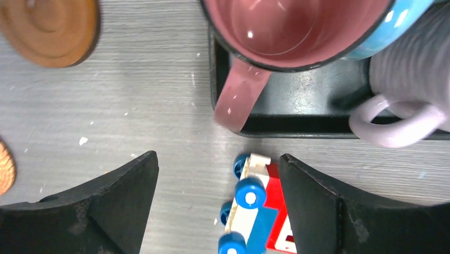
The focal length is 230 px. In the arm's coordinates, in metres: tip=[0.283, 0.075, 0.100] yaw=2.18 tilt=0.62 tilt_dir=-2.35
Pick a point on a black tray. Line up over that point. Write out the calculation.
Black tray: at (308, 99)
Spot straight below the gripper: (230, 123)
Offset right in the image: about 0.075 m
Offset up in the image: about 0.028 m
Image right, in the arm's axes = (cos(yaw), sin(yaw)) = (cos(2.18), sin(2.18)) = (-0.572, 0.820)
Image up, in the arm's axes = (-sin(yaw), cos(yaw)) = (-0.820, -0.572)
Move = offset right * image right + offset up * image up = 0.075 * (-0.572, 0.820) + 0.028 * (-0.820, -0.572) = (-0.066, 0.045) m
Target = tip + move = (0.283, 0.075) + (-0.066, 0.045) = (0.217, 0.120) m
Distance to move = sqrt((-0.066)^2 + 0.045^2) = 0.080 m
Lined up before moving (within 0.02 m)? 0.080 >= 0.02, so no
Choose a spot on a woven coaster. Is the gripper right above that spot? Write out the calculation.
Woven coaster: at (49, 27)
Spot straight below the gripper: (230, 123)
Offset right in the image: about -0.181 m
Offset up in the image: about 0.095 m
Image right, in the arm's axes = (cos(yaw), sin(yaw)) = (cos(2.18), sin(2.18)) = (-0.572, 0.820)
Image up, in the arm's axes = (-sin(yaw), cos(yaw)) = (-0.820, -0.572)
Move = offset right * image right + offset up * image up = -0.181 * (-0.572, 0.820) + 0.095 * (-0.820, -0.572) = (0.026, -0.203) m
Target = tip + move = (0.283, 0.075) + (0.026, -0.203) = (0.309, -0.128) m
Distance to move = sqrt(0.026^2 + (-0.203)^2) = 0.205 m
Lined up (within 0.02 m)? 0.205 >= 0.02, so no
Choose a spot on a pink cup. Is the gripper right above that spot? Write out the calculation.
Pink cup: at (285, 35)
Spot straight below the gripper: (230, 123)
Offset right in the image: about 0.049 m
Offset up in the image: about 0.086 m
Image right, in the arm's axes = (cos(yaw), sin(yaw)) = (cos(2.18), sin(2.18)) = (-0.572, 0.820)
Image up, in the arm's axes = (-sin(yaw), cos(yaw)) = (-0.820, -0.572)
Move = offset right * image right + offset up * image up = 0.049 * (-0.572, 0.820) + 0.086 * (-0.820, -0.572) = (-0.099, -0.009) m
Target = tip + move = (0.283, 0.075) + (-0.099, -0.009) = (0.184, 0.066) m
Distance to move = sqrt((-0.099)^2 + (-0.009)^2) = 0.099 m
Lined up (within 0.02 m)? 0.099 >= 0.02, so no
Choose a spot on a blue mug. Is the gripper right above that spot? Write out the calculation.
Blue mug: at (372, 46)
Spot straight below the gripper: (230, 123)
Offset right in the image: about 0.084 m
Offset up in the image: about 0.068 m
Image right, in the arm's axes = (cos(yaw), sin(yaw)) = (cos(2.18), sin(2.18)) = (-0.572, 0.820)
Image up, in the arm's axes = (-sin(yaw), cos(yaw)) = (-0.820, -0.572)
Move = offset right * image right + offset up * image up = 0.084 * (-0.572, 0.820) + 0.068 * (-0.820, -0.572) = (-0.104, 0.030) m
Target = tip + move = (0.283, 0.075) + (-0.104, 0.030) = (0.179, 0.105) m
Distance to move = sqrt((-0.104)^2 + 0.030^2) = 0.108 m
Lined up (within 0.02 m)? 0.108 >= 0.02, so no
